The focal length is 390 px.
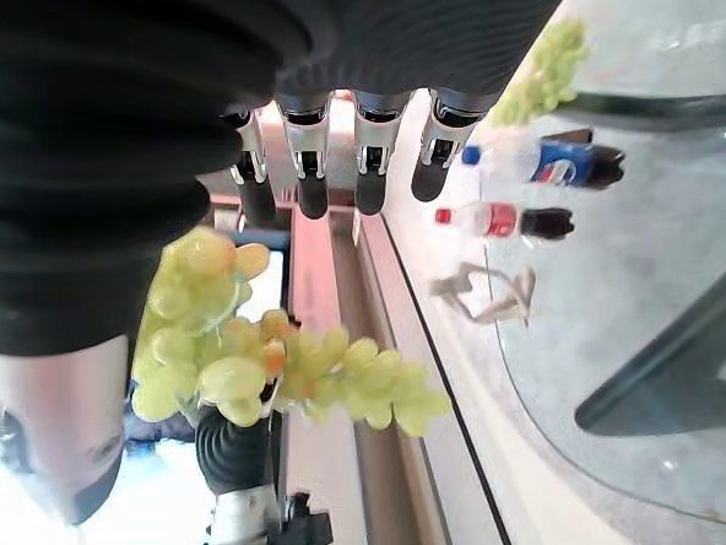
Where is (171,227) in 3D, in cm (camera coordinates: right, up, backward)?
(-3.1, 0.7, -6.2)

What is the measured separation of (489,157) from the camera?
1.787ft

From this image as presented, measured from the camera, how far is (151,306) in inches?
6.49

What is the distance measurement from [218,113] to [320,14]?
0.023m

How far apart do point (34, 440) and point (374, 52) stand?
3.54 inches

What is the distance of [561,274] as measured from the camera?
26.47 inches

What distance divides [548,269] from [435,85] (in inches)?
26.93

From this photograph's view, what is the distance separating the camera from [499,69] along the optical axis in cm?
9.3

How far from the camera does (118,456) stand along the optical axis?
0.070 meters

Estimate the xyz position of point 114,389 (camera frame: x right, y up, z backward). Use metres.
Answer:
(-0.044, -0.021, -0.066)

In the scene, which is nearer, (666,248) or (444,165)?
(444,165)

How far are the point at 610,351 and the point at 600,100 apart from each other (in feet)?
1.223

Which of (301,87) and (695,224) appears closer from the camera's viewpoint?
(301,87)

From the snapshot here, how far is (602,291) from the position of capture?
585mm

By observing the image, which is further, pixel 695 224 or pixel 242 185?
pixel 695 224

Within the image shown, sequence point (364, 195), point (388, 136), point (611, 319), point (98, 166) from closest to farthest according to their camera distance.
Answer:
point (98, 166) < point (388, 136) < point (364, 195) < point (611, 319)

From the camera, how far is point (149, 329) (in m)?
0.168

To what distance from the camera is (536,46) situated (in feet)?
2.279

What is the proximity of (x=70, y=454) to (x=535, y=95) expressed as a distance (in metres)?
0.801

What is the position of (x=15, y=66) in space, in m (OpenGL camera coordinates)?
(-0.034, 0.020, -0.038)

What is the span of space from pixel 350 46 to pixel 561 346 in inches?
27.88

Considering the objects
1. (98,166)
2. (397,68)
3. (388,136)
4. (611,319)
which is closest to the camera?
(98,166)

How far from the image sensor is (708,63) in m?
0.461
